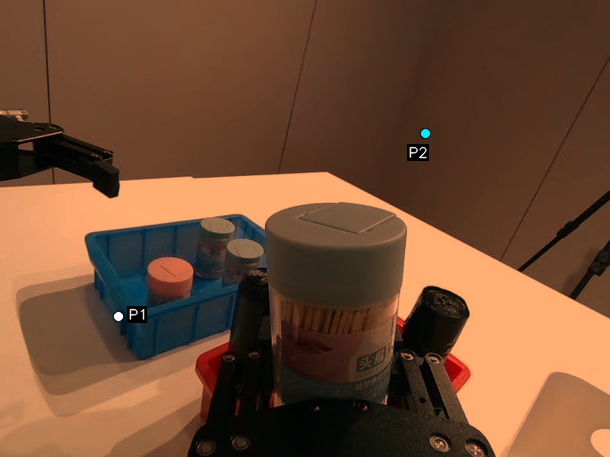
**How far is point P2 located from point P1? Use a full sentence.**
Taking depth into account, point P2 and point P1 are 212 centimetres apart.

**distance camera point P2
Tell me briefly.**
The camera is separated from point P2 by 221 centimetres.

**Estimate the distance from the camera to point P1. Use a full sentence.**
The camera's distance to point P1 comes out to 42 centimetres.

